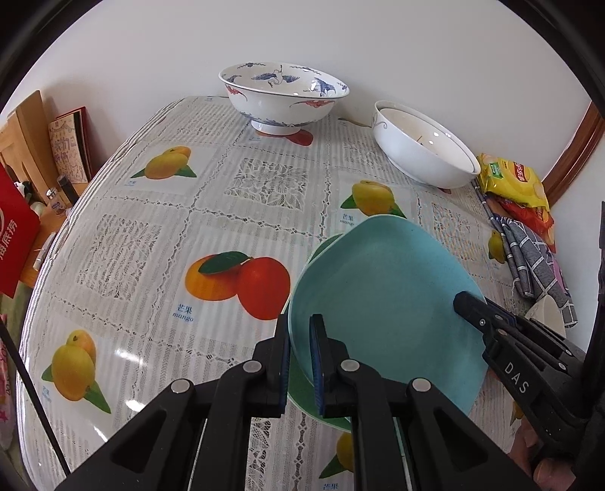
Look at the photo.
At what distance from the camera does the surface at (365, 290) appear?
A: 6.8 centimetres B: 64.2 centimetres C: 30.4 centimetres D: 14.4 centimetres
Answer: D
what is distance of the counter at (159, 234) to the camera
A: 6.2 centimetres B: 18.2 centimetres C: 3.6 centimetres D: 10.6 centimetres
Answer: B
How much distance separates the camera from the blue plate at (381, 298)?
A: 22.3 centimetres B: 14.5 centimetres C: 9.4 centimetres
Answer: B
Say whether the surface at (405, 120) sits closer to the lens than the surface at (410, 338) does.
A: Yes B: No
Answer: B
